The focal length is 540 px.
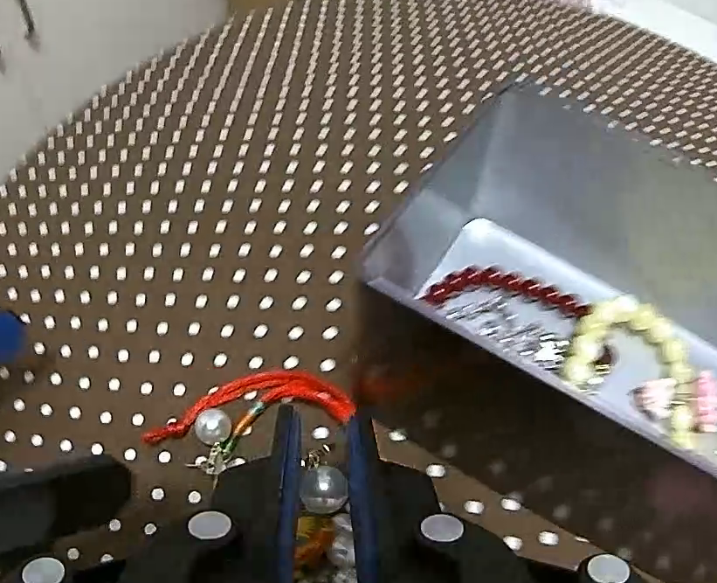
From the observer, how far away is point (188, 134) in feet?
0.80

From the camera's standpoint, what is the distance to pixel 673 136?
0.851ft

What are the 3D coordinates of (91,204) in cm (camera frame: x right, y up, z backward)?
(-11.8, 3.9, -21.7)

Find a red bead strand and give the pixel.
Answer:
(524, 286)

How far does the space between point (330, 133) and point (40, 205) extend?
5.55 inches

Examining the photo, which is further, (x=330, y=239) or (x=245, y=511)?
(x=330, y=239)

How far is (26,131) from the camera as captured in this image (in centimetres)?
75.7

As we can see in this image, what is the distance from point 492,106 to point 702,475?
117 mm

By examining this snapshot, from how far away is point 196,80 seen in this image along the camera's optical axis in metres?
0.27

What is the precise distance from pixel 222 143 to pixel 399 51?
0.407 feet

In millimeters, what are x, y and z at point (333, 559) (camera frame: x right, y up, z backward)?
(-6, -72, -132)

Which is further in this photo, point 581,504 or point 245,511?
point 581,504

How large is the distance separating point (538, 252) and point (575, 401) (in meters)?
0.11

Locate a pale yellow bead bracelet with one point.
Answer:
(628,333)

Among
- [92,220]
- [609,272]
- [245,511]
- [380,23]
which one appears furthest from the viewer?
[380,23]

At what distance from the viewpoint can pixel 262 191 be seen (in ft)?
0.73

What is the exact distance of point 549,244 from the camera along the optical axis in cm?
19.8

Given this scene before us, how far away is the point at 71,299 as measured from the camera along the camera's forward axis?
18.8 cm

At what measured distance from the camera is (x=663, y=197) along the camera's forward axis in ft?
0.50

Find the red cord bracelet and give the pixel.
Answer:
[281,382]
